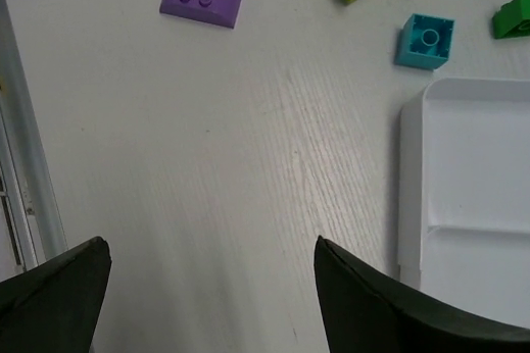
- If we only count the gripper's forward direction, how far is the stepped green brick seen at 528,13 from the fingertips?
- 206 mm
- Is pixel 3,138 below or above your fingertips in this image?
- above
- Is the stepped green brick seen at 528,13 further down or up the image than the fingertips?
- up
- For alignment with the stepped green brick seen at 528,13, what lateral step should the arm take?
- right by 222 mm
